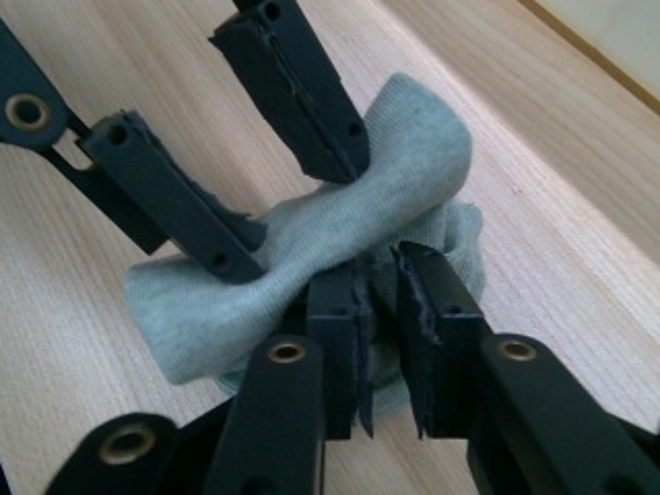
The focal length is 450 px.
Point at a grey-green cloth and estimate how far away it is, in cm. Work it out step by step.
Pixel: (205, 318)
Opposite edges: (172, 381), (469, 162)
Size in pixels = sqrt((469 - 172)**2 + (381 - 162)**2) = 369 px
Real size ~ 6.7 cm
Depth = focal length * real size / size in pixels = 450 * 6.7 / 369 = 8.2 cm
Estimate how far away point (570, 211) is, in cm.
13.7
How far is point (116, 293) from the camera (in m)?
0.130
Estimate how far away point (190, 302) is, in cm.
7.6
